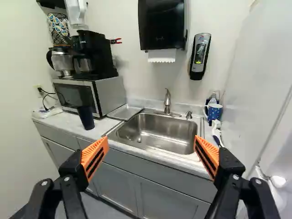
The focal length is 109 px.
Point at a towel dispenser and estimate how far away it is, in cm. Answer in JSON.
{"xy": [163, 24], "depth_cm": 61.8}
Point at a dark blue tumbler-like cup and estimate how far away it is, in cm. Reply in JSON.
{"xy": [84, 117], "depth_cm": 70.9}
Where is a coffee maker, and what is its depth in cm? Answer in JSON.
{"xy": [93, 55], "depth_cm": 80.8}
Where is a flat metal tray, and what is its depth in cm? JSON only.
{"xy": [124, 112], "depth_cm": 97.8}
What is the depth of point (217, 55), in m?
0.74
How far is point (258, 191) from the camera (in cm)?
8.9
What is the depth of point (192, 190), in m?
0.53
